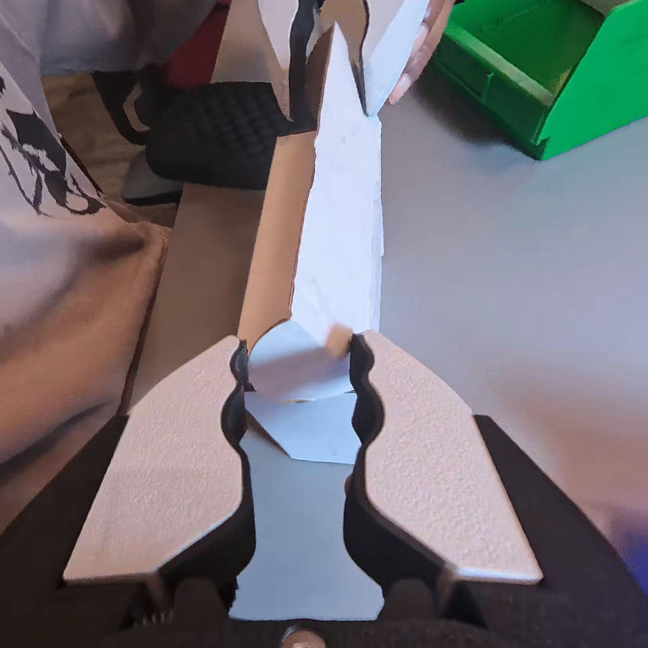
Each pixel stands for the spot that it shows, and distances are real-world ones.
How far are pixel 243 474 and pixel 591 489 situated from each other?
21.5cm

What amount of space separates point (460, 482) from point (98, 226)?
1.145 feet

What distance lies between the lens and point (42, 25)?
1.143 feet

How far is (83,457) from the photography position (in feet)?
0.254

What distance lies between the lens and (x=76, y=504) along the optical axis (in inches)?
2.64

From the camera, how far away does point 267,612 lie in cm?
19.9

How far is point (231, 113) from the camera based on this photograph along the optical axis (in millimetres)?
413

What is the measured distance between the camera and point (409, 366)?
0.110 meters

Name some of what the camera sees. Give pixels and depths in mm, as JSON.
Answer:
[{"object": "green bin", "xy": [608, 62], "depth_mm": 282}]

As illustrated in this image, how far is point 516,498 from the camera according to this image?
0.073 meters

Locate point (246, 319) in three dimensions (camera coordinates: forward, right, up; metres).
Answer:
(0.143, -0.027, 0.000)

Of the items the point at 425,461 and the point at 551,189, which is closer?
the point at 425,461

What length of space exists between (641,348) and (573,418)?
0.062 metres

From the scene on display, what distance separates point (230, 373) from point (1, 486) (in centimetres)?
23.4

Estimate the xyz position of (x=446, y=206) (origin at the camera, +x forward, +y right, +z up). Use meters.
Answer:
(0.334, 0.093, 0.086)

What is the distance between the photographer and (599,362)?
0.820 ft

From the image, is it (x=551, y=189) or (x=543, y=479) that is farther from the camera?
(x=551, y=189)
